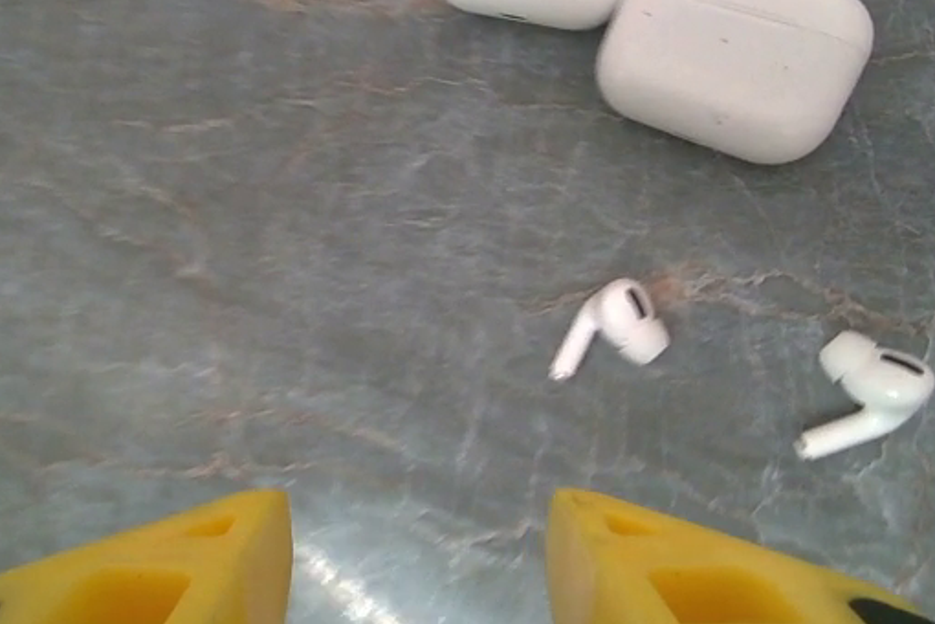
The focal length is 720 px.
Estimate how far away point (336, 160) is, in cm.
23.5
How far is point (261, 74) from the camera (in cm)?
25.2
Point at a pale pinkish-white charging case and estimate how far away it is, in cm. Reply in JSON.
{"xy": [732, 55], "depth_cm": 17.0}
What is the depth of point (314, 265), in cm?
23.4
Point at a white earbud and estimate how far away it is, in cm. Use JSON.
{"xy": [618, 312], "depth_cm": 18.1}
